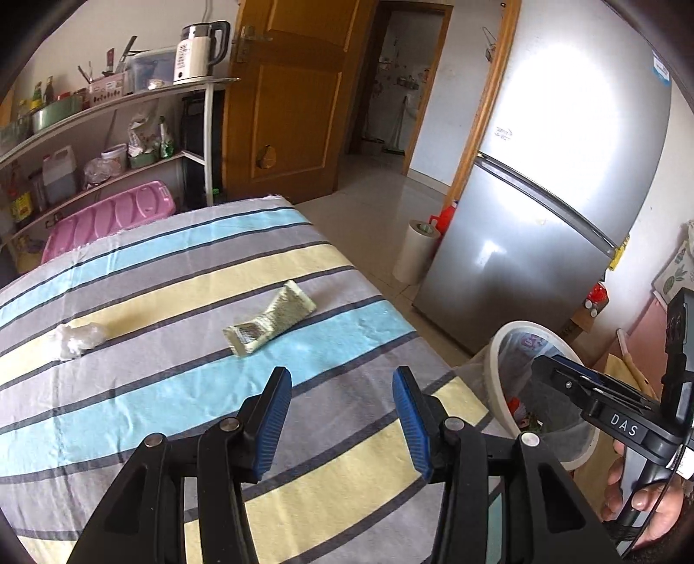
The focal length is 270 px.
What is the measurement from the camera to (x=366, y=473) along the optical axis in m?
0.146

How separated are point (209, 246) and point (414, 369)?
0.839 feet

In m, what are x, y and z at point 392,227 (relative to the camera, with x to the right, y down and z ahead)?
(0.284, -0.443, 1.498)

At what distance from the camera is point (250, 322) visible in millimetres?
203

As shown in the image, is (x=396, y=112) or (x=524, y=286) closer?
(x=524, y=286)

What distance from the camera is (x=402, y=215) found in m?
1.666

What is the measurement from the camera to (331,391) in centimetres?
18.5

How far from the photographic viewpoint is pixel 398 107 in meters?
2.866

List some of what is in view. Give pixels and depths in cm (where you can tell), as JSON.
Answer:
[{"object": "striped tablecloth", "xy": [174, 391], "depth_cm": 15.8}, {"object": "paper towel roll", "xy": [414, 252], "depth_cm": 101.7}, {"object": "wooden door", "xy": [282, 96], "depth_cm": 92.9}, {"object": "silver fridge", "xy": [542, 195], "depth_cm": 50.4}, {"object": "crumpled pale green wrapper", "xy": [270, 319], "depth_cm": 20.3}, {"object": "shelf rack", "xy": [109, 143]}]

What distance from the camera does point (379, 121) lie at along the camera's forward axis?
2795 millimetres

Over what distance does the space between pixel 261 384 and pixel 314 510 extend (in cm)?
9.5

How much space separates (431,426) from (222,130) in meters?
1.233

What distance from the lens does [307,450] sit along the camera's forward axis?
15.2 cm

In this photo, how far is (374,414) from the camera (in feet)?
0.584

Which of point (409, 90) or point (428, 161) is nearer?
point (428, 161)

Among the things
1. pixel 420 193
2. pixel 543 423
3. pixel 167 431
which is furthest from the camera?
pixel 420 193

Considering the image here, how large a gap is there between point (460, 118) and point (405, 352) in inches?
96.58

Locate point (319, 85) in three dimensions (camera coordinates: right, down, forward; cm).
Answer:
(-12.5, -110.8, 101.2)
